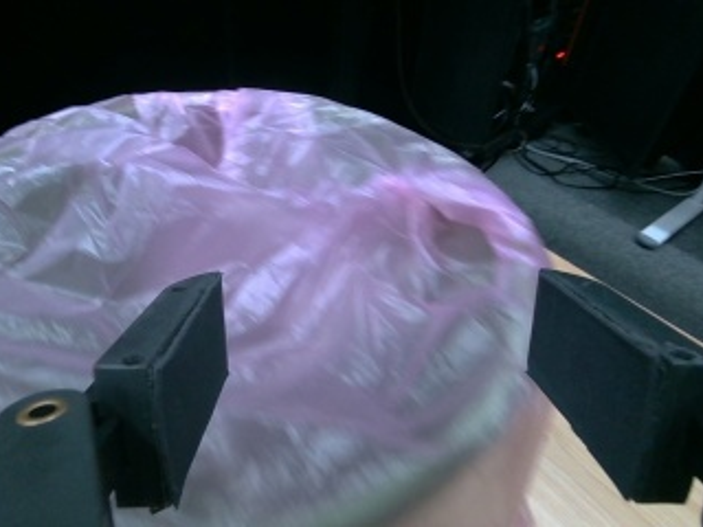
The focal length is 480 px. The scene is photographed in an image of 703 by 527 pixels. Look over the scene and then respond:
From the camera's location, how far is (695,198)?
1.67 metres

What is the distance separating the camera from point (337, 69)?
5.074ft

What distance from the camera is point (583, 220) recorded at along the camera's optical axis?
1629 mm

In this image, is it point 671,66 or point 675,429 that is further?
point 671,66

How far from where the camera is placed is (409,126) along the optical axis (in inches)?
71.29

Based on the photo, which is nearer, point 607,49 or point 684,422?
point 684,422

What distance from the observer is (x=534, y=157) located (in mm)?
1900

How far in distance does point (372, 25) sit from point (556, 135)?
97.1 cm

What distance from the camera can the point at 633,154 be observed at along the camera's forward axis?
1.61m

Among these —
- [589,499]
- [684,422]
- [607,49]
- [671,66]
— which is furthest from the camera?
[607,49]

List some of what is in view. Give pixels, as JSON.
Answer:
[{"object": "crumpled bag", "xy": [233, 251]}]

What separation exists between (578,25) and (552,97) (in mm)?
267

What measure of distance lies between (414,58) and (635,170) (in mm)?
833

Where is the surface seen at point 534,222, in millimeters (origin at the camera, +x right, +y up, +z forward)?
(608, 135, 1607)

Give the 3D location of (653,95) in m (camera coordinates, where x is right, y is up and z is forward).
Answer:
(0.931, 0.519, 1.497)

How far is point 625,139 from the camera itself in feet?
5.40

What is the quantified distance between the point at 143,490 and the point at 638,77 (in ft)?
6.16

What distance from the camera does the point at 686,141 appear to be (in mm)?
1709
